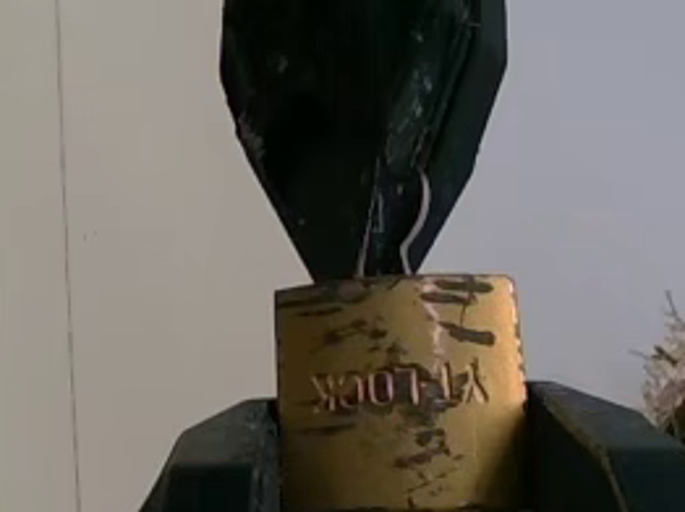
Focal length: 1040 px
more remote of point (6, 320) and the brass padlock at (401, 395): Point (6, 320)
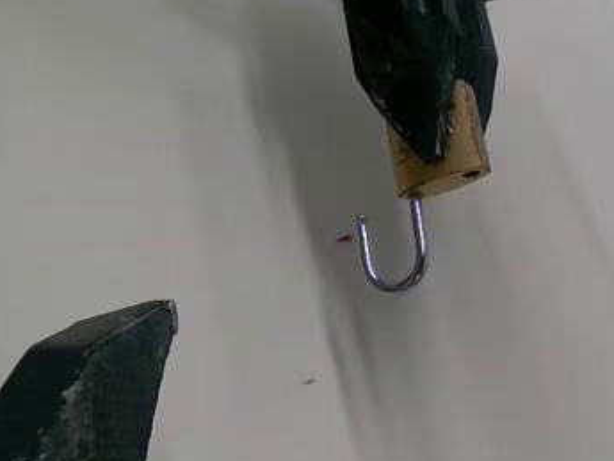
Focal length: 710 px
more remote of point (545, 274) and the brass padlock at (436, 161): Point (545, 274)
